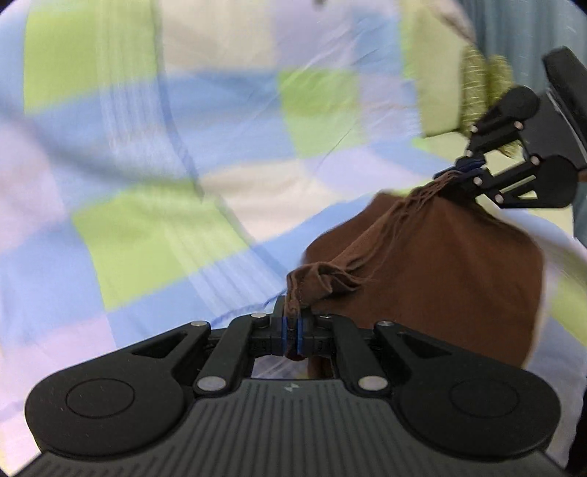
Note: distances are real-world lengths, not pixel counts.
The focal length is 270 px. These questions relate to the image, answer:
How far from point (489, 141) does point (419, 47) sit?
1.499 ft

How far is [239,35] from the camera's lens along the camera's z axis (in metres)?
0.278

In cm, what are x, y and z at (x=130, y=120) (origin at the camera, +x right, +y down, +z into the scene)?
(-17.5, -12.7, 23.5)

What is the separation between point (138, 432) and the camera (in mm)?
39

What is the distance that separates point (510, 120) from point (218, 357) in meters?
0.283

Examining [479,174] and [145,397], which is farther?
[479,174]

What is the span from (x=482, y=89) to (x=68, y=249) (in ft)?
3.678

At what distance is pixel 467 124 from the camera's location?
2.453ft

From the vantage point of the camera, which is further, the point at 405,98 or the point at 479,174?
the point at 405,98

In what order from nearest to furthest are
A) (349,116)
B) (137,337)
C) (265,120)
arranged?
(137,337), (265,120), (349,116)

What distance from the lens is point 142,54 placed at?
0.217 m

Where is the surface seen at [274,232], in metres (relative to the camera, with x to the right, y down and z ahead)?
(-0.019, -0.006, 0.264)

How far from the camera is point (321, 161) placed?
374 mm

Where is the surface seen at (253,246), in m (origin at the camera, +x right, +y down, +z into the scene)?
(-0.037, 0.007, 0.248)

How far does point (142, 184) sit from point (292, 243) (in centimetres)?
17.0

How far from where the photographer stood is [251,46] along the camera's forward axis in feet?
0.964

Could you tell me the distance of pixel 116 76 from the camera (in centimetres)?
20.8

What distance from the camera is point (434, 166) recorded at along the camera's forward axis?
41.3 centimetres

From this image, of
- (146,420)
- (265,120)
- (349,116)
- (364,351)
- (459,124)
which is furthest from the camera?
(459,124)

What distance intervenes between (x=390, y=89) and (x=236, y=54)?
325 mm

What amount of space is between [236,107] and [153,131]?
112 mm

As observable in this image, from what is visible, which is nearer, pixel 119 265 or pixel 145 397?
pixel 145 397

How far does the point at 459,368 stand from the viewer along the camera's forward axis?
57mm
